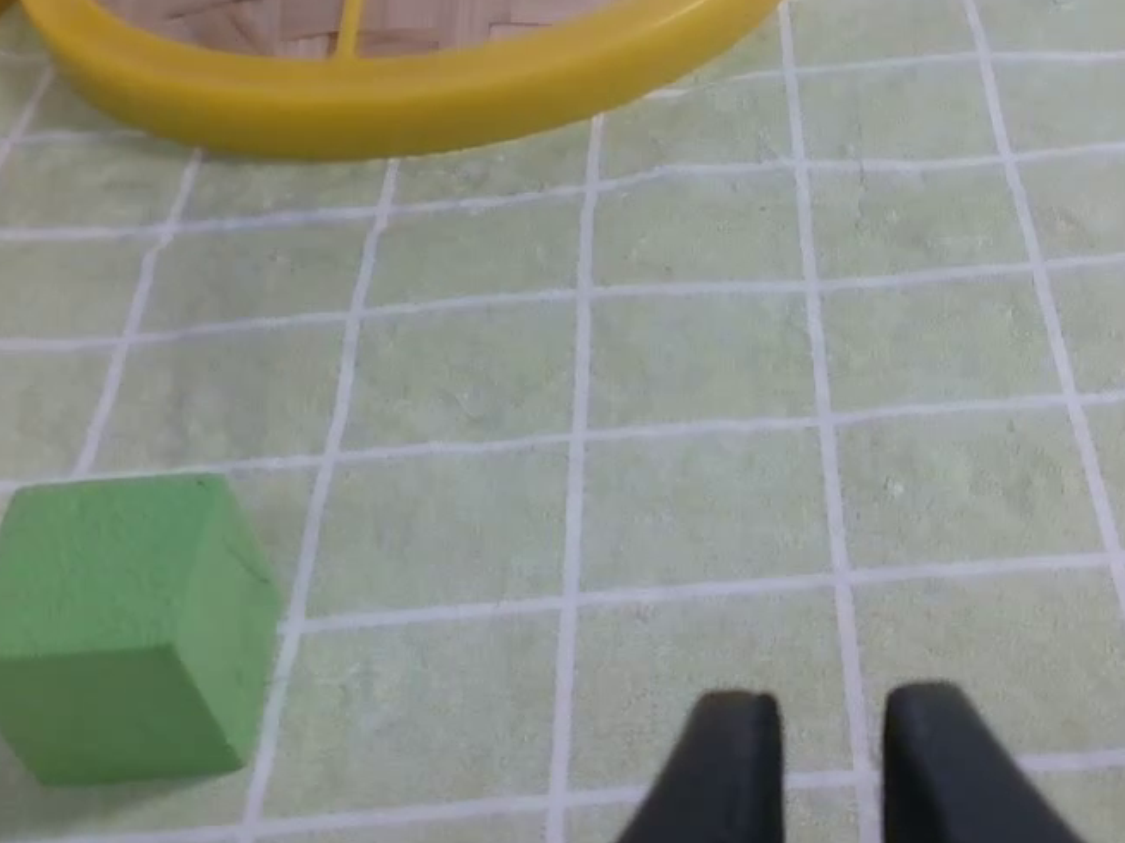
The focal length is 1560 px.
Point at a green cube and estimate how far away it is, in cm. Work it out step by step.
Pixel: (122, 609)
Edges: (102, 482), (127, 780)
Size in pixels = √((127 - 102)² + (780 - 482)²) = 299 px
Physical size ≈ 4.8 cm
Depth = focal length · physical size / size in pixels = 1560 · 4.8 / 299 = 25.0 cm
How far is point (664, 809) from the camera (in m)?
0.095
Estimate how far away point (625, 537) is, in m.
0.285
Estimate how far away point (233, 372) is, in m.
0.324
